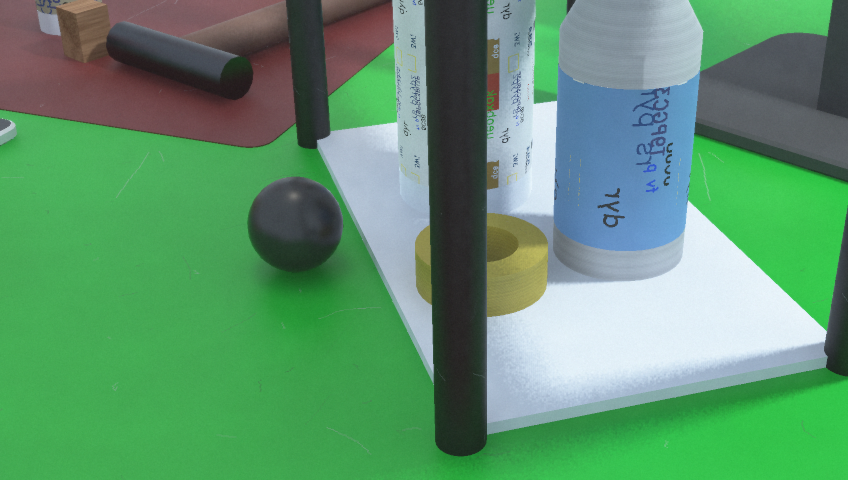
Q: From this vantage point, how far off is pixel <528, 208>?
A: approximately 0.576 metres
Q: From this vantage point, how far off is the hammer located at <203, 46>?
A: approximately 0.725 metres
Q: From this vantage point, how far off is pixel <513, 241>?
A: approximately 0.515 metres
Q: From this vantage point, how far off is the block located at <84, 29>?
A: approximately 0.772 metres
